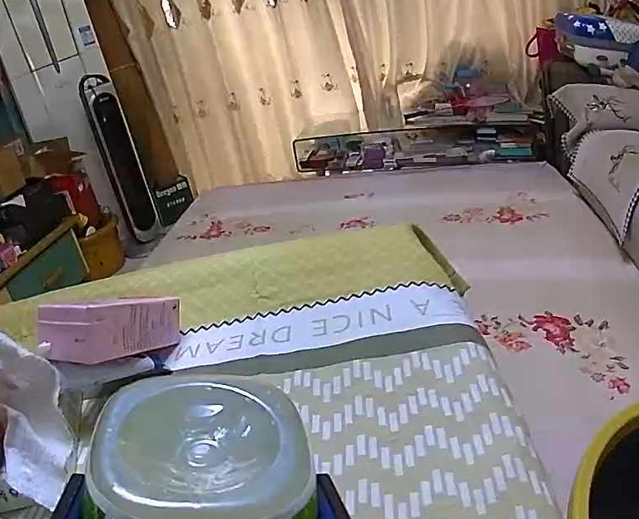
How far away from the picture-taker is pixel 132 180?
2.42 metres

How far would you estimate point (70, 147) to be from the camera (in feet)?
7.62

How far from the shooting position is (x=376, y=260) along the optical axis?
0.44 m

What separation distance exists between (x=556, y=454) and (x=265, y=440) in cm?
91.9

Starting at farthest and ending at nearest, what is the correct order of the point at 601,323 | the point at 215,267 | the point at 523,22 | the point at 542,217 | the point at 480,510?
the point at 523,22 > the point at 542,217 > the point at 601,323 > the point at 215,267 > the point at 480,510

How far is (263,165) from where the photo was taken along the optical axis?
9.532ft

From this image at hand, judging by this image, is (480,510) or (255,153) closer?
(480,510)

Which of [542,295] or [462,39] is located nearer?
[542,295]

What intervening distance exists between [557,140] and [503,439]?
85.78 inches

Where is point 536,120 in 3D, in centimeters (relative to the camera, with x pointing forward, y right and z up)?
(229.4, 107.9, 70.9)

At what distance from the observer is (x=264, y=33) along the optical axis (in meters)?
2.61

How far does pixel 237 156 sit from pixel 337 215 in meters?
1.10

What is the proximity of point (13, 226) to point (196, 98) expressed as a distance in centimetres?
130.1

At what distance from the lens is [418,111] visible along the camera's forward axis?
2598mm

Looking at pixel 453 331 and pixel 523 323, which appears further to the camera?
pixel 523 323

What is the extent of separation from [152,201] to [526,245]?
1.82m

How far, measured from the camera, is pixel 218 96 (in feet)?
9.00

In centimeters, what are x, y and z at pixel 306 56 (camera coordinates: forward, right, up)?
(268.2, -2.1, 112.5)

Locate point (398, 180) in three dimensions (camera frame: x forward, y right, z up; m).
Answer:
(2.279, 0.364, 0.361)

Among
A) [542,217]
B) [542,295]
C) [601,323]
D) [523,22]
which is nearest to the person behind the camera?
[601,323]

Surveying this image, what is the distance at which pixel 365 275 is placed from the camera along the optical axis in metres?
0.43

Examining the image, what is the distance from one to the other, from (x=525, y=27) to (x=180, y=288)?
2.62 meters

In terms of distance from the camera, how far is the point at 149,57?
2.65 meters
